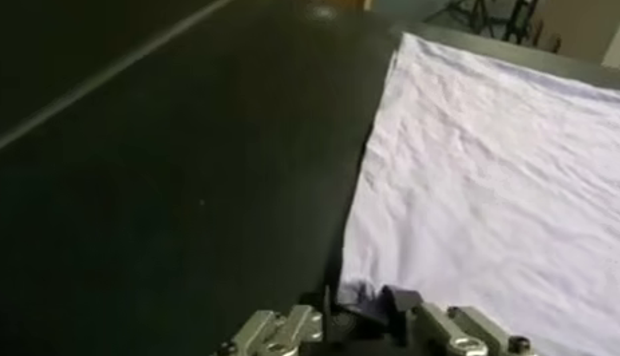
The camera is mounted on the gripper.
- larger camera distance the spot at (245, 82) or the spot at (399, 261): spot at (245, 82)
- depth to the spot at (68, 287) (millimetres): 218
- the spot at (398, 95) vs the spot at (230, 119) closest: spot at (230, 119)
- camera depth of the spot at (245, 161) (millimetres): 318
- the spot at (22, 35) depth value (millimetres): 438
